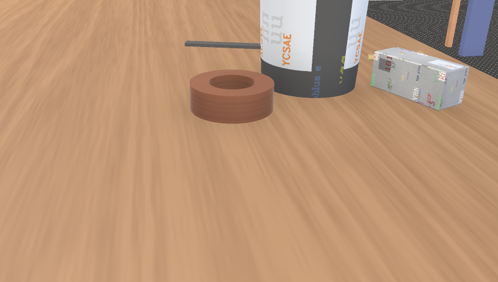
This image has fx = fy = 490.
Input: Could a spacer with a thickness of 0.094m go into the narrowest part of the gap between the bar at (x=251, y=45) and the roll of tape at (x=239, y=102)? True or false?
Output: true
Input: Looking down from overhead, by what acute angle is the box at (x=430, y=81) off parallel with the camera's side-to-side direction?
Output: approx. 56 deg
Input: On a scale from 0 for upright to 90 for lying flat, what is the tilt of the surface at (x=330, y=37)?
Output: approx. 2 deg
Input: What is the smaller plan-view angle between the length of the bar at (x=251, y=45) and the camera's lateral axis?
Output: approx. 5 deg
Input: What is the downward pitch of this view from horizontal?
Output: approx. 25 deg
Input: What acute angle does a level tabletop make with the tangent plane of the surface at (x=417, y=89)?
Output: approx. 90 deg
